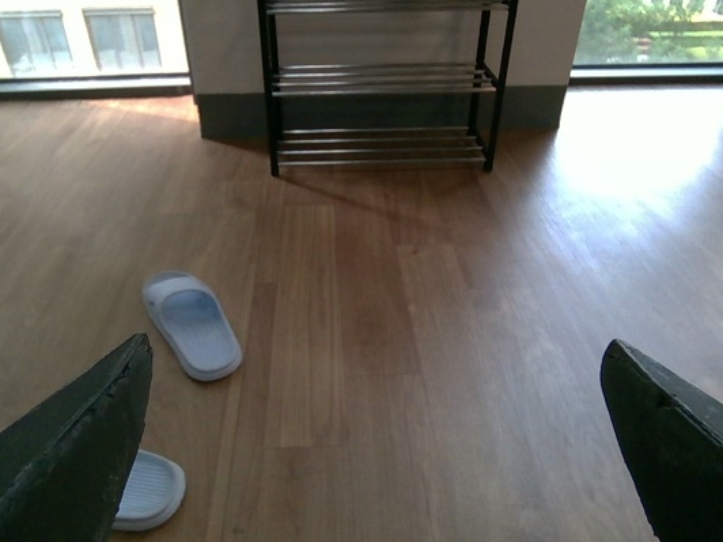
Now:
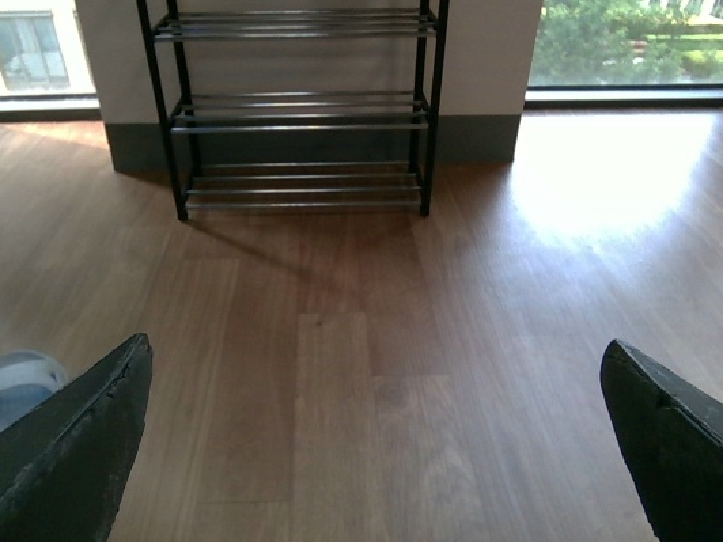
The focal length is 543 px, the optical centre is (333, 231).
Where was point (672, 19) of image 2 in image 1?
[675, 16]
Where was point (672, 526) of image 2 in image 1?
on the gripper
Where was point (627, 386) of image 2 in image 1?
on the gripper
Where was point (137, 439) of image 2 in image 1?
on the gripper
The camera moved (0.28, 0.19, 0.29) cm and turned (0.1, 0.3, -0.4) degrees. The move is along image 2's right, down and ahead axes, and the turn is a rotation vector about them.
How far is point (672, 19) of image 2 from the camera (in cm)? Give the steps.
Same point in image 1: (675, 16)
Lens distortion: small
With the camera's turn undone = (675, 16) rotated by (-0.1, -0.3, 0.4) degrees = (672, 20)
Disparity in y = 20 − 19 = 1 px, too small to triangulate
Estimated depth ≈ 153.2 cm
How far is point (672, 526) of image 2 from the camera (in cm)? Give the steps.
Same point in image 1: it moves with the camera, so can't triangulate
Estimated depth ≈ 8.2 cm
